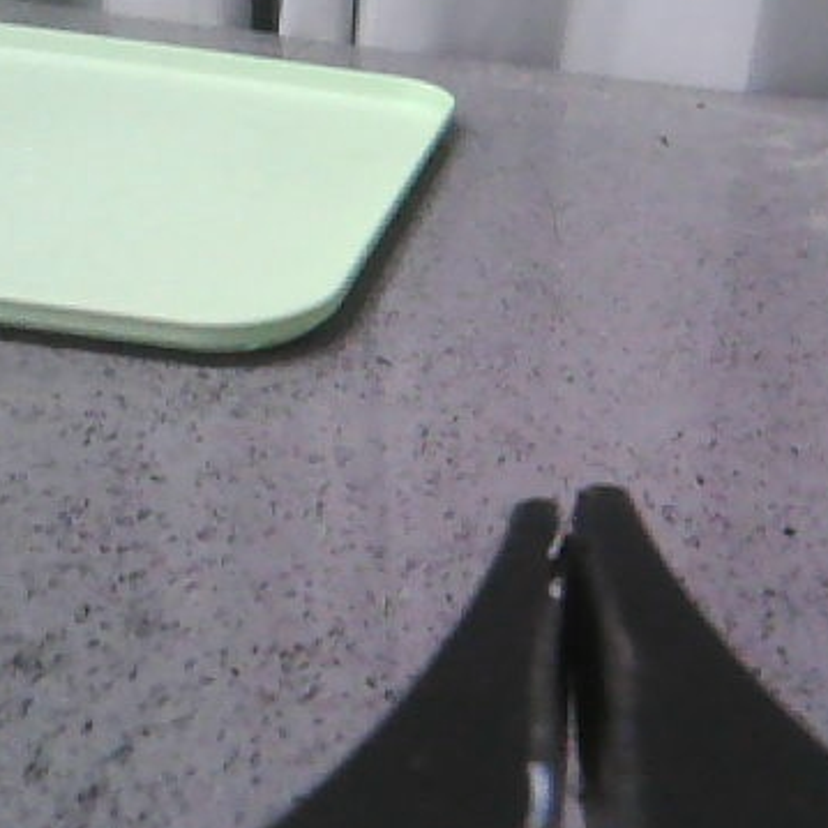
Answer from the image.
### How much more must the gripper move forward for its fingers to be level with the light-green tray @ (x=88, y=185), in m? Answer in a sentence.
The along-axis distance from the fingertips to the light-green tray @ (x=88, y=185) works out to 0.305 meters.

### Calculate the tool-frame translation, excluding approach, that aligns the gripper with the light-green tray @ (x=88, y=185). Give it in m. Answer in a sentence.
In the end effector's frame, pointing the fingers straight at the light-green tray @ (x=88, y=185) calls for a shift of 0.179 meters to the left and 0.048 meters down.

